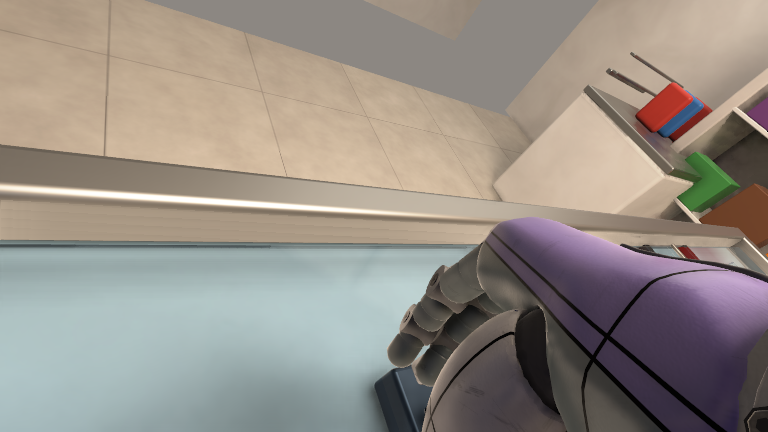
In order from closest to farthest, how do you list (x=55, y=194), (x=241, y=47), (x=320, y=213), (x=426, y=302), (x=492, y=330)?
(x=492, y=330) → (x=426, y=302) → (x=55, y=194) → (x=320, y=213) → (x=241, y=47)

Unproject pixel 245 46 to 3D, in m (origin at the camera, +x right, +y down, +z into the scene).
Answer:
(-0.719, -0.880, 2.076)

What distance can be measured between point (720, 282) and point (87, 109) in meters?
1.668

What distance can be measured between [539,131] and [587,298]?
3.562m

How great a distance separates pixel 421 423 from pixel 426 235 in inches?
7.28

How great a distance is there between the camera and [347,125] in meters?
2.080

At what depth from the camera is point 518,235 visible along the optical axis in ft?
0.373

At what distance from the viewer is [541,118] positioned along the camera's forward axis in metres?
3.317

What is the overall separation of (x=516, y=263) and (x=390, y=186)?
182.0 cm

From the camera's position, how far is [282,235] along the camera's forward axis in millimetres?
317

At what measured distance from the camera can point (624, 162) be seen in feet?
6.075

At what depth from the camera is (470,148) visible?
268.0 cm

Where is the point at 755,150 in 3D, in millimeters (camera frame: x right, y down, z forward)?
(1961, -346, 2112)

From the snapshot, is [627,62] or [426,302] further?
[627,62]

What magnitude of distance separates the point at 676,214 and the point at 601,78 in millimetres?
1225

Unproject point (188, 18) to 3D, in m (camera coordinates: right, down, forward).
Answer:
(-0.966, -0.976, 1.976)

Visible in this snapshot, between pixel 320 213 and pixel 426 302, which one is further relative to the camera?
pixel 320 213

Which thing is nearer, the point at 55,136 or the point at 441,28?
the point at 55,136

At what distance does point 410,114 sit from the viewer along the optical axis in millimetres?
2551

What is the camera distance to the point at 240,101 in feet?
5.769

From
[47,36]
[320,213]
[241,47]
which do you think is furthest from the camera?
[241,47]

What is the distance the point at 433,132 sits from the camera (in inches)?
100.41

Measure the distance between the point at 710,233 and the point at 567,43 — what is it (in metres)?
2.767
